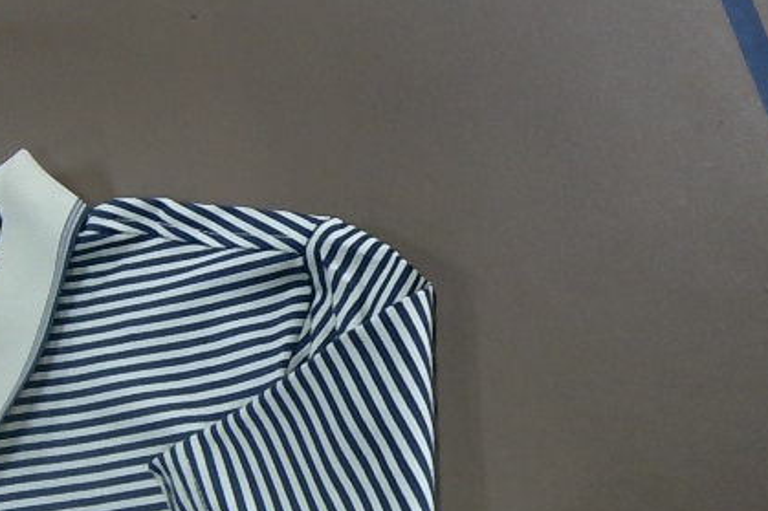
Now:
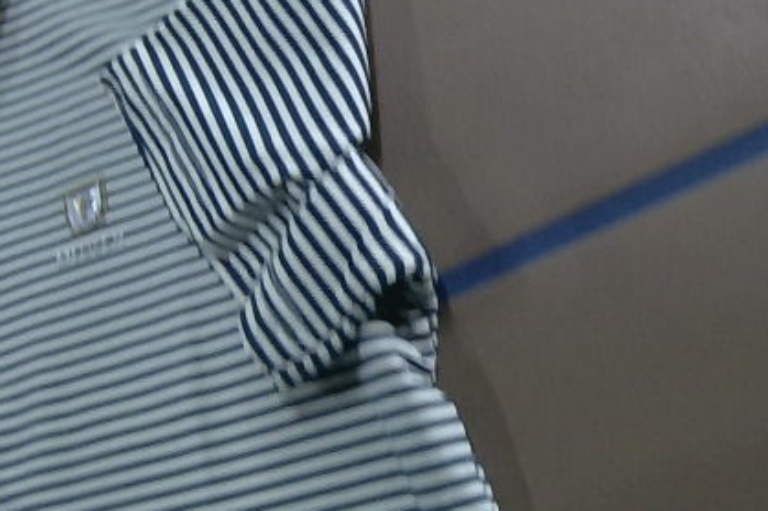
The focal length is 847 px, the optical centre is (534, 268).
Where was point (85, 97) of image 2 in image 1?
[132, 473]
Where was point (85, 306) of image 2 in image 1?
out of view
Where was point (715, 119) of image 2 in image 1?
out of view
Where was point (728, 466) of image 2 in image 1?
out of view
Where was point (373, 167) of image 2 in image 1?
out of view
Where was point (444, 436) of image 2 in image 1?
out of view
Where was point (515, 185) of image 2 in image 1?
out of view
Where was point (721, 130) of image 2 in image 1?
out of view
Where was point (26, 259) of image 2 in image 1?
out of view
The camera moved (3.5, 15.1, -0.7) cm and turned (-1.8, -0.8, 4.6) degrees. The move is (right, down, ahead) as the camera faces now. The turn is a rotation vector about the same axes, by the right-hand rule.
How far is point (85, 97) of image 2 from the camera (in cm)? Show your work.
Same point in image 1: (132, 473)
Lens distortion: small
Corrected for the turn = (132, 473) rotated by (1.8, 0.8, -4.6) degrees = (166, 474)
Parallax in y = 474 - 97 = 377 px
Pixels from centre = 474 - 268 = 206 px
Depth = (focal length * move down - pixels from centre * move ahead) / parallax = (847 * 15.1 - 206 * (-0.7)) / 377 = (12789.7 - (-144.2)) / 377 = 12933.9 / 377 = 34.3 cm
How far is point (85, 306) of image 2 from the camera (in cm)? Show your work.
Same point in image 1: out of view, so can't triangulate
Depth: about 32.1 cm
